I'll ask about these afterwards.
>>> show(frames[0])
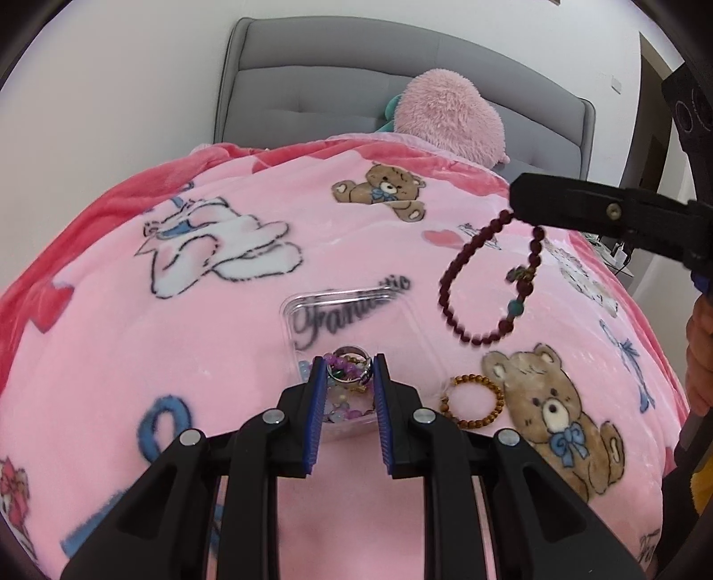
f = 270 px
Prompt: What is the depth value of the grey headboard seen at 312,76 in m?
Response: 0.724 m

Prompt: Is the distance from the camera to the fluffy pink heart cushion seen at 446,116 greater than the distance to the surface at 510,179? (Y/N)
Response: N

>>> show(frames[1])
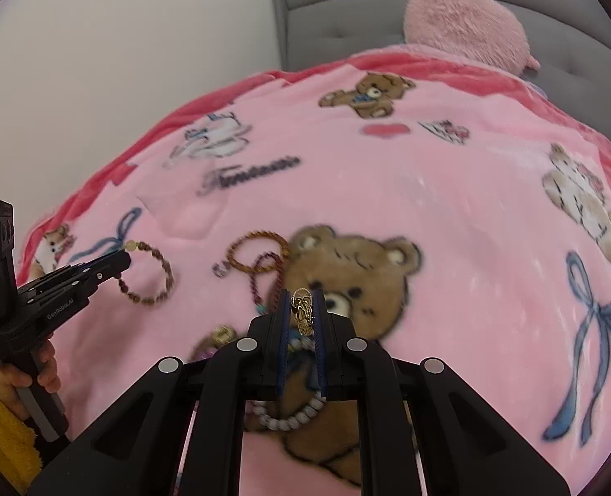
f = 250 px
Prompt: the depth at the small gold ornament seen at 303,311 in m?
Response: 0.124 m

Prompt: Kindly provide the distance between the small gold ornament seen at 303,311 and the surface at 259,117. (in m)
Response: 0.512 m

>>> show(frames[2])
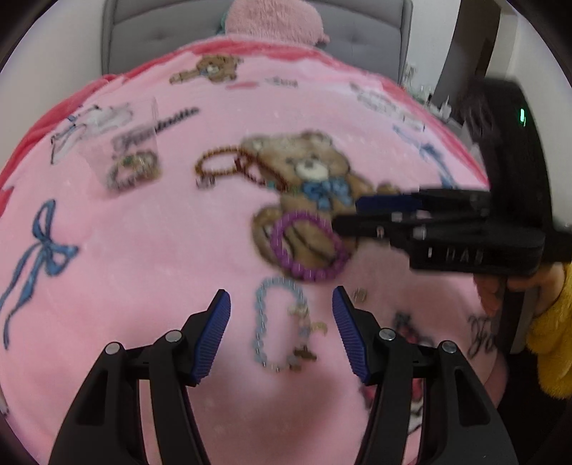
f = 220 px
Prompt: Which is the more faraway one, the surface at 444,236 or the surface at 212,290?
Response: the surface at 212,290

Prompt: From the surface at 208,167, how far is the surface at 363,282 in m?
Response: 0.206 m

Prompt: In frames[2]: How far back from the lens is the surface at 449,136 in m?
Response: 0.476 m

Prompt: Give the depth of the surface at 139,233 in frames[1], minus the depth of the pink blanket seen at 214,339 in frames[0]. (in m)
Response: 0.112 m

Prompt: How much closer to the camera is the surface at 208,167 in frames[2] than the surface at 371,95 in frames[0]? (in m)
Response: 0.503 m

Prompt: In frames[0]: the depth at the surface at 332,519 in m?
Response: 0.137 m

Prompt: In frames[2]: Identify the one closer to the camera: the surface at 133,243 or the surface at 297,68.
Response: the surface at 133,243

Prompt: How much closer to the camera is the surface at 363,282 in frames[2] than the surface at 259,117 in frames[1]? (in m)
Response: 0.334 m

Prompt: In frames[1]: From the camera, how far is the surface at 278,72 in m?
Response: 0.760 m

